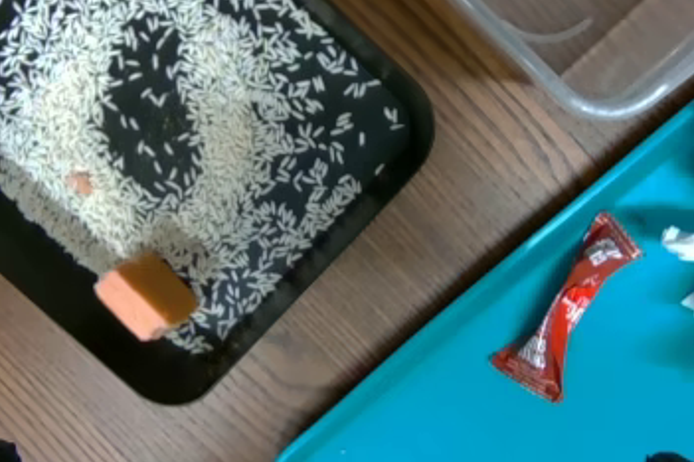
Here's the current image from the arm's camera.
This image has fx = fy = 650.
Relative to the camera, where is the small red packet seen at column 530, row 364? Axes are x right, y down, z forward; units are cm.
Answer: (9.0, 5.2, 29.1)
